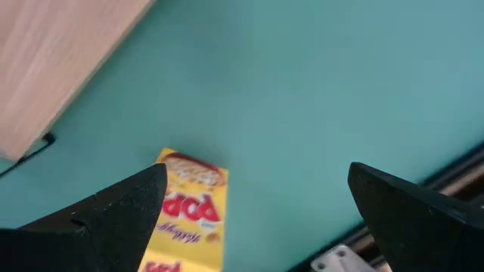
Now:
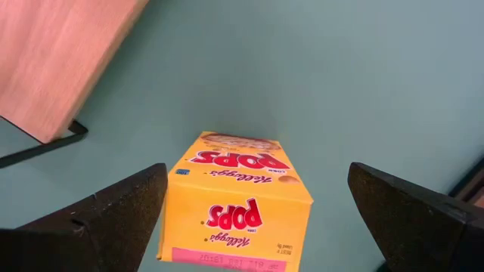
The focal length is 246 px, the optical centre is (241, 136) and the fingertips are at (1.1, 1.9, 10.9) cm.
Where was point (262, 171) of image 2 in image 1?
[196, 226]
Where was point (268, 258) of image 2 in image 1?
out of view
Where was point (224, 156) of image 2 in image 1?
[172, 198]
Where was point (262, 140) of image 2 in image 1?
[213, 167]
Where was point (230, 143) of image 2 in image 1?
[183, 173]
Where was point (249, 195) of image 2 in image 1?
[176, 260]
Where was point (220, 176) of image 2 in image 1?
[160, 232]
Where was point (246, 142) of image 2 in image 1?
[197, 172]
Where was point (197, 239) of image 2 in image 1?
out of view
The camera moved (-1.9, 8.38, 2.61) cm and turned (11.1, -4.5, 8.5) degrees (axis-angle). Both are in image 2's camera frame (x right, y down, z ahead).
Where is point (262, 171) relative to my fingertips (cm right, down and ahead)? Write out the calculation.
Match in image 1: (196, 226)
Lens distortion: small
Corrected for the turn = (196, 226) rotated by (-11.1, 4.5, -8.5) degrees = (231, 289)
Shift in y = 289 - 171 = 118 px
Pixels from centre = 289 - 136 = 153 px
Depth = (focal length · move down - pixels from centre · move ahead) / shift = (246 · 8.38 - 153 · 2.61) / 118 = (2061.48 - 399.33) / 118 = 1662.15 / 118 = 14.1 cm
Right of the camera = (x - centre x) · depth / focal length = (262 - 241) · 14.1 / 246 = 1.2 cm
Down from the camera = (y - centre y) · depth / focal length = (171 - 136) · 14.1 / 246 = 2.0 cm
From the fingertips = (right, down, depth) - fingertips = (1.2, 2.0, 14.1) - (1.1, 1.9, 10.9) = (0.1, 0.1, 3.2) cm
Would closing now pinch that exact spot? no
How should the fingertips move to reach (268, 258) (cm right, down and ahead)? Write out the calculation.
Match in image 1: out of view, so can't triangulate
Estimated depth ≈ 11.2 cm
Right of the camera = (x - centre x) · depth / focal length = (268 - 241) · 11.2 / 246 = 1.2 cm
Down from the camera = (y - centre y) · depth / focal length = (258 - 136) · 11.2 / 246 = 5.6 cm
From the fingertips = (right, down, depth) - fingertips = (1.2, 5.6, 11.2) - (1.1, 1.9, 10.9) = (0.1, 3.7, 0.3) cm
Would closing now pinch that exact spot? no
